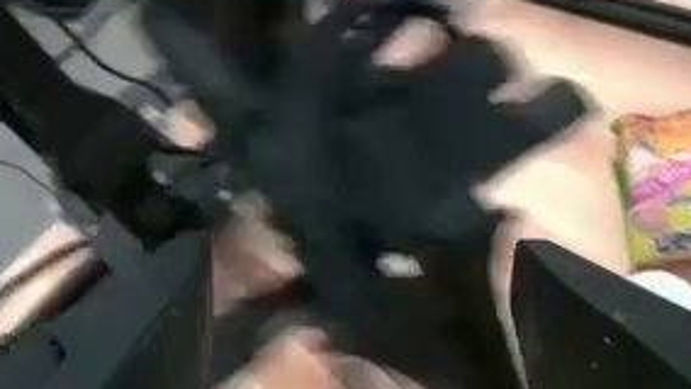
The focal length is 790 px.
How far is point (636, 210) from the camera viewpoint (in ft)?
1.67

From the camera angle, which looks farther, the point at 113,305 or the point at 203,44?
the point at 203,44

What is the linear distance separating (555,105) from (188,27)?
0.13m

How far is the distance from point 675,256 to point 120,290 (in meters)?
0.46

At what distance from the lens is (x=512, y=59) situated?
225 millimetres

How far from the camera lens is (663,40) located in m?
0.62

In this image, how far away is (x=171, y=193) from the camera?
0.70m

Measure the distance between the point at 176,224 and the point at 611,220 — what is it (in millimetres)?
361

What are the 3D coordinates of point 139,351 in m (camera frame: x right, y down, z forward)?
(-0.019, 0.014, 0.072)

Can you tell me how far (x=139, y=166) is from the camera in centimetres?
66.8

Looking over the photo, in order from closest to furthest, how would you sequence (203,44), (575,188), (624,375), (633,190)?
1. (624,375)
2. (203,44)
3. (633,190)
4. (575,188)

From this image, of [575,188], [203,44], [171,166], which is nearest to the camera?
[203,44]

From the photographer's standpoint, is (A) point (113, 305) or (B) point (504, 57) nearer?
(A) point (113, 305)

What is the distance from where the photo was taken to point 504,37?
70.0 cm

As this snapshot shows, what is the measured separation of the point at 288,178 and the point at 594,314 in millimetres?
179

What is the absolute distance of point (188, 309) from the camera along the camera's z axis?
8.9 cm

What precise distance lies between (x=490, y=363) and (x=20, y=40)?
1.366 ft

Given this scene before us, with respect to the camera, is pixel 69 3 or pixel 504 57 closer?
pixel 504 57

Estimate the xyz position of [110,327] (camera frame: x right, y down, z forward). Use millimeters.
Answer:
(-22, 13, 75)

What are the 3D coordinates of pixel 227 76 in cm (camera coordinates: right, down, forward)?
(-3.9, -3.9, 25.7)

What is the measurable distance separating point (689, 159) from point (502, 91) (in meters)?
0.32

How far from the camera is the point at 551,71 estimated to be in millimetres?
655

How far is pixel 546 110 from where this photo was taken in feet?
0.94
